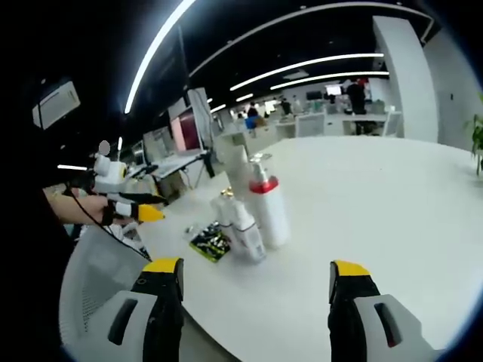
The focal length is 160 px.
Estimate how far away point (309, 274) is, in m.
0.200
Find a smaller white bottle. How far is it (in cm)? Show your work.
Location: (247, 231)
Edges: (236, 235), (257, 227)
Size in pixels = √((257 - 236)² + (235 - 227)²) = 22 px
True size ≈ 3.3 cm
Depth = focal length · true size / size in pixels = 160 · 3.3 / 22 = 24.0 cm
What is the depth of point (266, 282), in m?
0.210
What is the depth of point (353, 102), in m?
2.849
